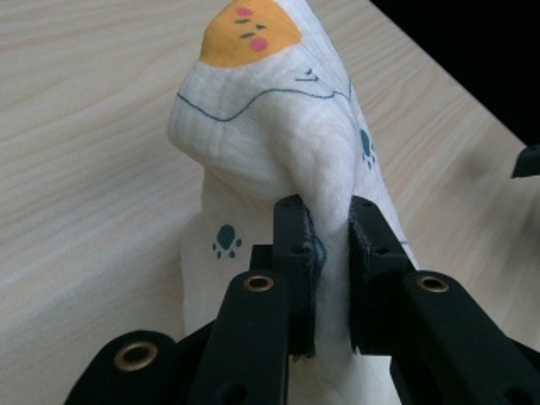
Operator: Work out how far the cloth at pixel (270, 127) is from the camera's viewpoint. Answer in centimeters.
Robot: approximately 9.8 centimeters
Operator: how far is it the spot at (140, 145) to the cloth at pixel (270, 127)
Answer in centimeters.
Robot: approximately 11.8 centimeters
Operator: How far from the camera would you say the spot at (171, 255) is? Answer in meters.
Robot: approximately 0.171 meters
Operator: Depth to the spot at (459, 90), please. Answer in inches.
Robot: approximately 13.3 inches
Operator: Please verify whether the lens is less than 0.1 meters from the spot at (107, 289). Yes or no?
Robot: no
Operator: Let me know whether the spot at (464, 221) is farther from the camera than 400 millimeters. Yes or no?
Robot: no
